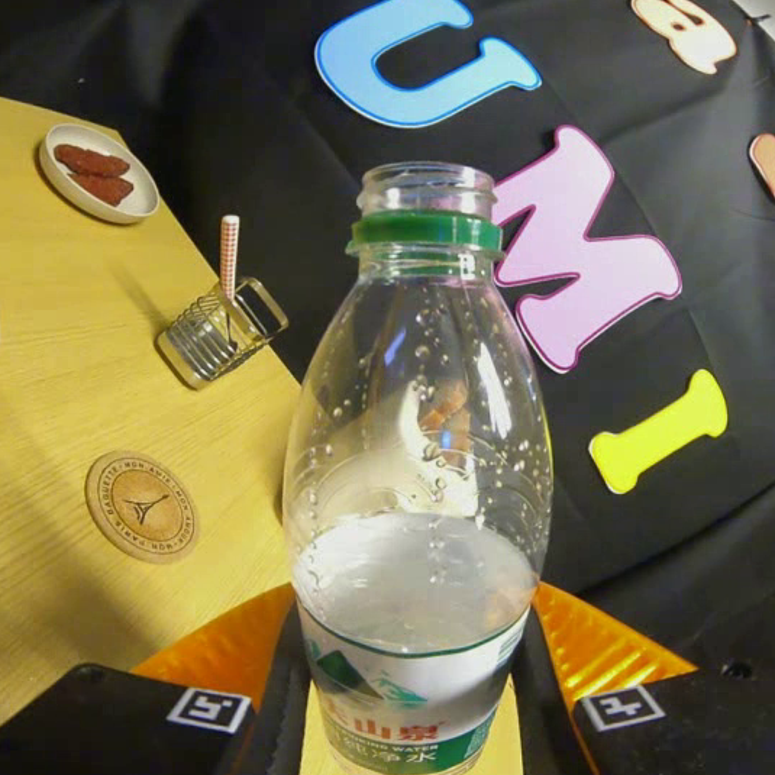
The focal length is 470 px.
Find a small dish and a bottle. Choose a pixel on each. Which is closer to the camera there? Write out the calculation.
Small dish: pixel (97, 173), depth: about 47.2 cm
Bottle: pixel (417, 470), depth: about 8.7 cm
Comparison: 8.7 < 47.2
Closer: bottle
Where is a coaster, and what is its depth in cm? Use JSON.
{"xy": [142, 507], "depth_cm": 27.6}
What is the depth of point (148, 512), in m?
0.276
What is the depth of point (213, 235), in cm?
65.6
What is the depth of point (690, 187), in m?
0.622
